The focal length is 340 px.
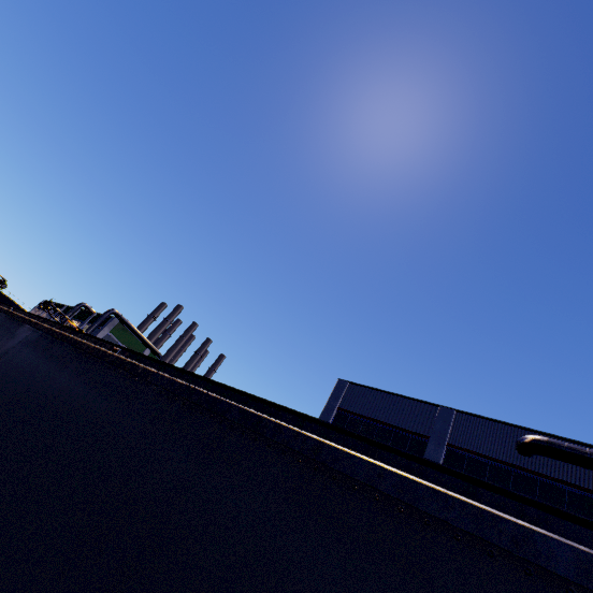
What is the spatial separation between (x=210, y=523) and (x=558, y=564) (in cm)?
161

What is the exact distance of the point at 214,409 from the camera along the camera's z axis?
256 centimetres

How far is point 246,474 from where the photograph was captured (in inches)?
82.2

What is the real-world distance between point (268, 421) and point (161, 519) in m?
0.85

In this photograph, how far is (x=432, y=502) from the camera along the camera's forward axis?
159 cm

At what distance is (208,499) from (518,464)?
23279 mm

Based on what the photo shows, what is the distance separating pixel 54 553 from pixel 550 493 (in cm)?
2336

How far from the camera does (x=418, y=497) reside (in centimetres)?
163

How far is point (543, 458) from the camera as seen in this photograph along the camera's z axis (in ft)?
64.1

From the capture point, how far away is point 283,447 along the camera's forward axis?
6.94 feet

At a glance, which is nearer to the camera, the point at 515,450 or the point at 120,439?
the point at 120,439

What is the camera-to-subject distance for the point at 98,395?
3.39 m

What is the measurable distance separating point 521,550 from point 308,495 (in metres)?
0.93

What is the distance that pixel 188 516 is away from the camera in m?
2.05

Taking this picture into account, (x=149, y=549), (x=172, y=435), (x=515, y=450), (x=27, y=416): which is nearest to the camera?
(x=149, y=549)

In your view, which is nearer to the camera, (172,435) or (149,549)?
(149,549)

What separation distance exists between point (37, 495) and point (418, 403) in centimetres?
2508

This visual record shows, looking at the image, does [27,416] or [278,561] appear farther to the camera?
[27,416]

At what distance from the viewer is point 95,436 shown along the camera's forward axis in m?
2.95

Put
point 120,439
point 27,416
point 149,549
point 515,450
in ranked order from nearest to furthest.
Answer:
1. point 149,549
2. point 120,439
3. point 27,416
4. point 515,450

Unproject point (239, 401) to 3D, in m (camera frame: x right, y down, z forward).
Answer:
(-0.44, 0.79, 2.59)

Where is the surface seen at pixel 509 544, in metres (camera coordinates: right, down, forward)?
(0.82, 0.96, 1.39)

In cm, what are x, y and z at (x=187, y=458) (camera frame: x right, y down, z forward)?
(-75, 111, 236)
